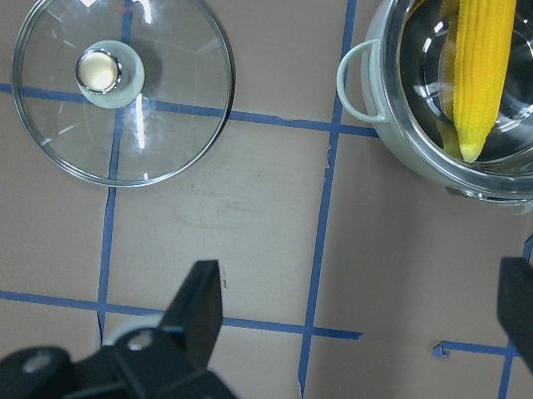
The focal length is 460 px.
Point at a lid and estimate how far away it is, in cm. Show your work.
Pixel: (122, 81)
Edge pixels: (13, 76), (233, 76)
Size in the image = 233 - 13 = 220 px
True size ≈ 23.9 cm
Depth = focal length × true size / size in the image = 460 × 23.9 / 220 = 50.0 cm
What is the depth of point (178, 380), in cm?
8.1
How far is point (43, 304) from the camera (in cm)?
52.7
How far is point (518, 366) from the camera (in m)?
0.546
